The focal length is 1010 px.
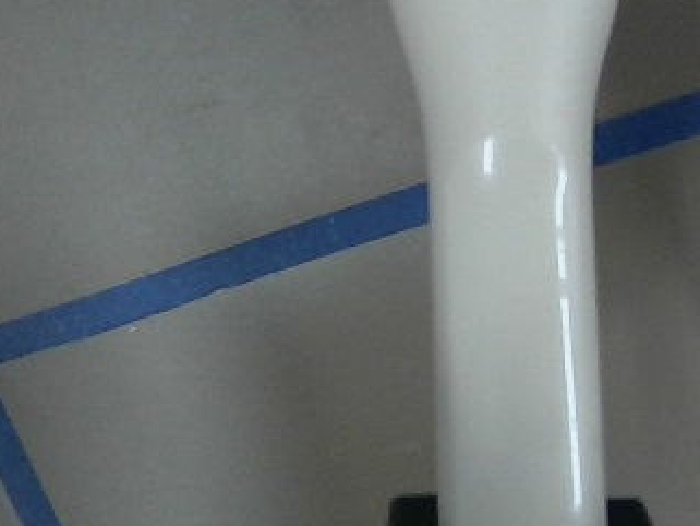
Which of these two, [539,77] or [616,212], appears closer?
[539,77]

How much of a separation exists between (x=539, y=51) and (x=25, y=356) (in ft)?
0.59

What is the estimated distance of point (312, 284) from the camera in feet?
0.82

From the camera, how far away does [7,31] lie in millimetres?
240

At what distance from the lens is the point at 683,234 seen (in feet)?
0.76

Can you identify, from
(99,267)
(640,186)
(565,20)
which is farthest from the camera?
(99,267)

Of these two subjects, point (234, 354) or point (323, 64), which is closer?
point (323, 64)

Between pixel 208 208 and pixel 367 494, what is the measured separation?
84 millimetres

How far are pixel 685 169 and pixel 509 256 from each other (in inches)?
4.44

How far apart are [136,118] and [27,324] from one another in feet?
0.20

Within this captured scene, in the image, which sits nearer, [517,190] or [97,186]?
[517,190]

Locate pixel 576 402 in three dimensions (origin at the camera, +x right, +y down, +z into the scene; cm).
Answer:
(3.0, 1.8, 13.3)

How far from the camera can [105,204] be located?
251 millimetres

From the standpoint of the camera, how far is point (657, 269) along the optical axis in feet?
0.77

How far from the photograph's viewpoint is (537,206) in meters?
0.13

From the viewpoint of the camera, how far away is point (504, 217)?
0.13m

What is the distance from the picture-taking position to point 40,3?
0.24 metres

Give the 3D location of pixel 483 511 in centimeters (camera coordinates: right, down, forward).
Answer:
(1.8, 3.3, 13.4)

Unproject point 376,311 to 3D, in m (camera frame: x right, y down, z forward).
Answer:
(0.007, 0.012, 0.249)

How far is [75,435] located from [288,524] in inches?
2.35

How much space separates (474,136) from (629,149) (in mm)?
107

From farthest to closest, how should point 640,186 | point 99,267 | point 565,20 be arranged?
1. point 99,267
2. point 640,186
3. point 565,20

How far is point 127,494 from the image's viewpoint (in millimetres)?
275
